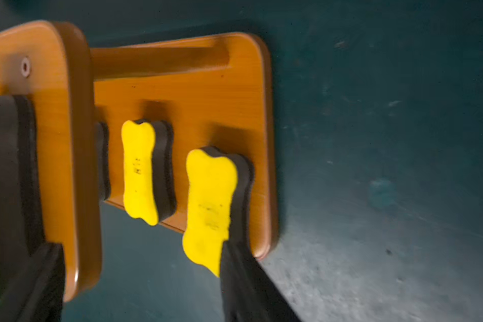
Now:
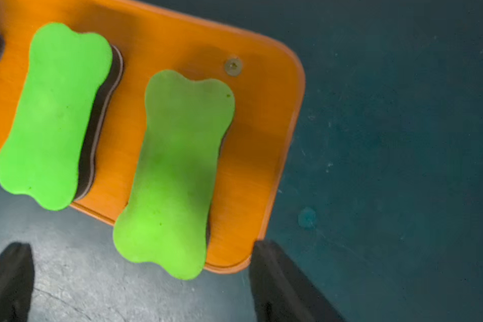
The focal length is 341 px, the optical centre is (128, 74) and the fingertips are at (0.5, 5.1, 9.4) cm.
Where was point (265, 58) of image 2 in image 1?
[39, 46]
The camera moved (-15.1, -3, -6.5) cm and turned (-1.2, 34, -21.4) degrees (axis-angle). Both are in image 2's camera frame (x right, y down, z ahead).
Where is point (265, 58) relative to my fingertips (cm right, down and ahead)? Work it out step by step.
In image 1: (39, 46)
Lens distortion: small
With the camera's turn undone = (39, 46) rotated by (1.2, -34, 21.4) degrees = (-222, -69)
Shift in x = -222 - 265 = -487 px
Pixels from centre = -222 - 128 = -350 px
Depth = (focal length × move right - pixels from centre × move ahead) / shift = (341 × (-15.1) - (-350) × (-6.5)) / (-487) = (-5149.1 - 2275) / (-487) = -7424.1 / (-487) = 15.2 cm
Right of the camera = (x - centre x) × depth / focal length = (265 - 128) × 15.2 / 341 = 6.1 cm
Down from the camera = (y - centre y) × depth / focal length = (58 - 74) × 15.2 / 341 = -0.7 cm
From the fingertips = (right, down, depth) - fingertips = (6.1, -0.7, 15.2) - (0.5, 5.1, 9.4) = (5.6, -5.8, 5.8) cm
If I closed now, would that point be between the fingertips? no
